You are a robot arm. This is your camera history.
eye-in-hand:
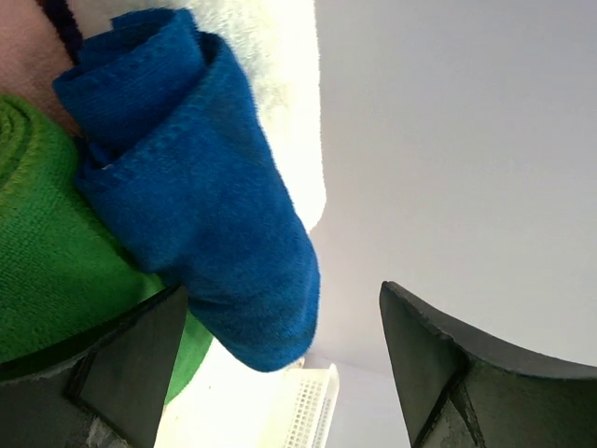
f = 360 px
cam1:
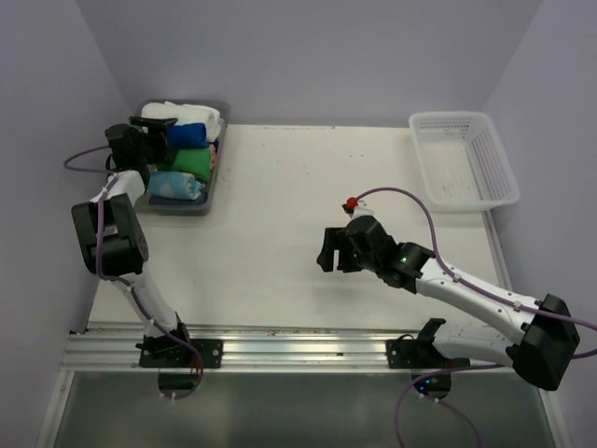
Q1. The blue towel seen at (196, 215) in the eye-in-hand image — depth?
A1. 4.7 inches

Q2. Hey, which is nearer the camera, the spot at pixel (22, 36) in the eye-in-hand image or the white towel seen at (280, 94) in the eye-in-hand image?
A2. the spot at pixel (22, 36) in the eye-in-hand image

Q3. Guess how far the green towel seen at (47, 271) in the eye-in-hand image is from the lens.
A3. 4.2 inches

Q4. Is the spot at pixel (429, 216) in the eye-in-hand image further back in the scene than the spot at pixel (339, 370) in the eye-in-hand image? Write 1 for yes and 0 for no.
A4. 0

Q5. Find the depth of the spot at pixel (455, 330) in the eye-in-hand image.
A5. 3.7 inches

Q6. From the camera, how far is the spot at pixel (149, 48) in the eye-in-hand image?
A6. 4.0 inches

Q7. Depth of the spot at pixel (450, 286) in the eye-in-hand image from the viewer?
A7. 20.0 inches

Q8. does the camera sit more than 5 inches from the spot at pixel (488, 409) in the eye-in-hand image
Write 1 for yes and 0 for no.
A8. 0

